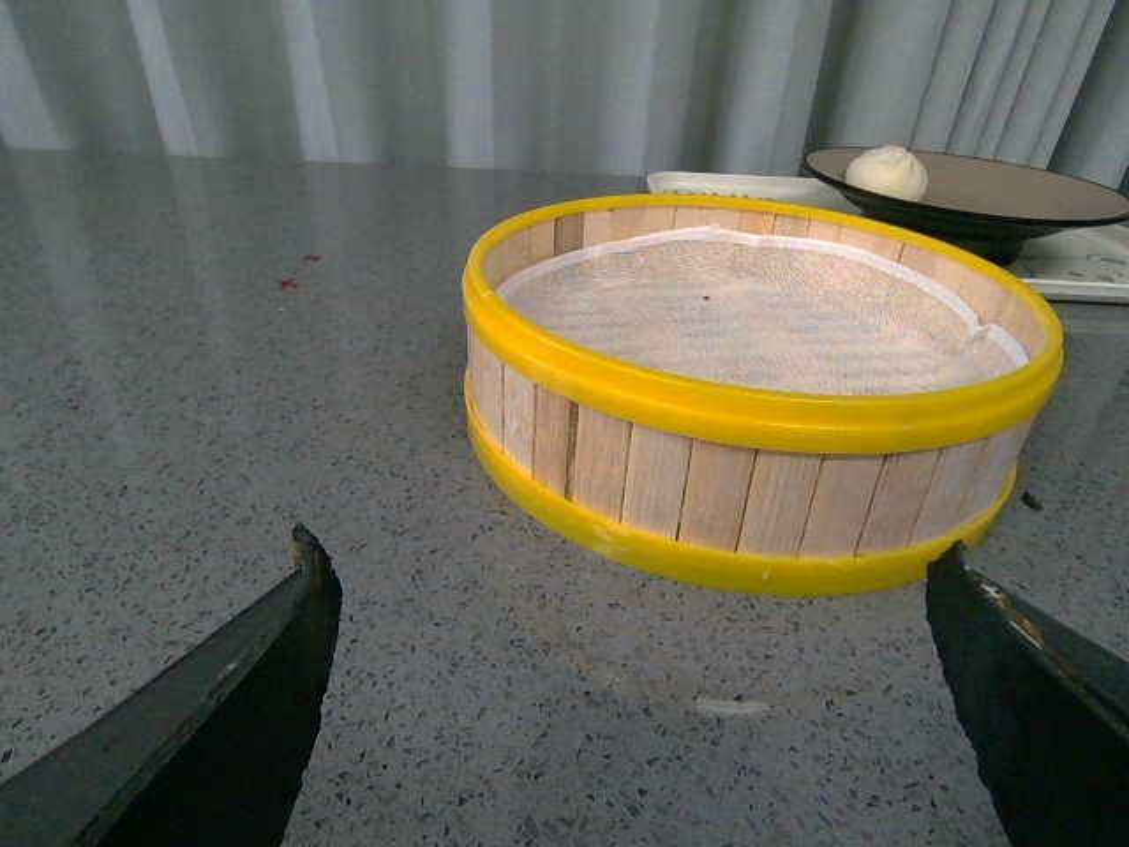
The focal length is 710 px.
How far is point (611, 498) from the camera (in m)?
0.21
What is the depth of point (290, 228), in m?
0.51
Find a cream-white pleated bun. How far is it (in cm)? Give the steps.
Pixel: (891, 172)
Opposite edges: (854, 160), (927, 180)
Apparent size = sqrt((927 - 854)^2 + (180 - 160)^2) = 76 px
Physical size: about 5.2 cm
Depth = focal length * physical size / apparent size = 710 * 5.2 / 76 = 48.6 cm
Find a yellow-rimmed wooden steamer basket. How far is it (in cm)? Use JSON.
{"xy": [692, 480], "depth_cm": 19.6}
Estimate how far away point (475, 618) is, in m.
0.20
